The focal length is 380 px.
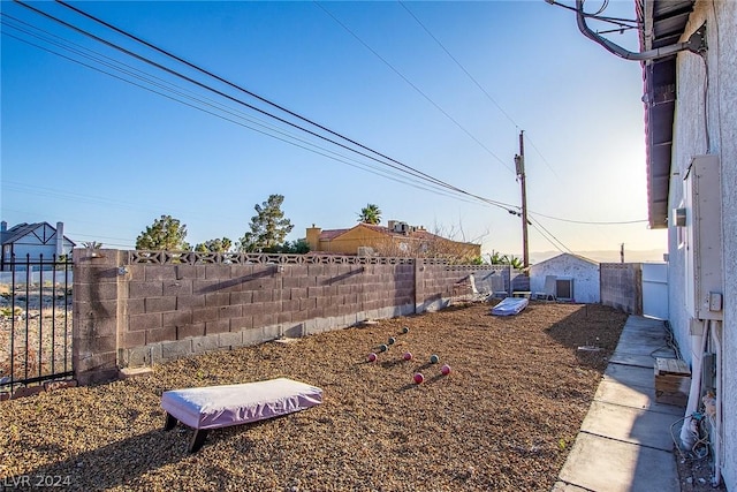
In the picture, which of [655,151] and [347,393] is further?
[655,151]

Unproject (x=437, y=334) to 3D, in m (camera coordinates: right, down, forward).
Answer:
(1.60, 2.06, 8.91)

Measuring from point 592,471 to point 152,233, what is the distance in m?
33.7

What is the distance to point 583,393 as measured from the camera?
4.88m

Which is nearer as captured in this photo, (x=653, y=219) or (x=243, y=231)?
(x=653, y=219)

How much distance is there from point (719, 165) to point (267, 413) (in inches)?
173

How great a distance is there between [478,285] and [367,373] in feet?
37.6

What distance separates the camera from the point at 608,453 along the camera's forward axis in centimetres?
335

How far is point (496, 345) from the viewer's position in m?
7.79

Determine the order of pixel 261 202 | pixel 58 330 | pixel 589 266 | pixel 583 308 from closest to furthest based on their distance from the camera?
1. pixel 58 330
2. pixel 583 308
3. pixel 589 266
4. pixel 261 202

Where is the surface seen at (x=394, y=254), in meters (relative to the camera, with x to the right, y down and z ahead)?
(1.56, 0.49, 23.09)

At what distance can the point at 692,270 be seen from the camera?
315 centimetres

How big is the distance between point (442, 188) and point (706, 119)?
11.8 metres

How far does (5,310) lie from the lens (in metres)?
12.0

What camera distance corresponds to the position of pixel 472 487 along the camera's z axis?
2.79 m

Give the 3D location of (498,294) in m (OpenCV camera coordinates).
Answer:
(5.93, 2.22, 17.53)

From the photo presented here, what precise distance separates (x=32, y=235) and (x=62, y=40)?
39494mm

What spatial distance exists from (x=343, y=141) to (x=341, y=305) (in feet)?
13.0

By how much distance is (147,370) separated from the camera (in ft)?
18.1

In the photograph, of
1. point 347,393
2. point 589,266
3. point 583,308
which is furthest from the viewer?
point 589,266

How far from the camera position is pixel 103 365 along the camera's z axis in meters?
5.27

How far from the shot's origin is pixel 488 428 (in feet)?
12.5

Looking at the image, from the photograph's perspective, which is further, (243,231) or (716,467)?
(243,231)
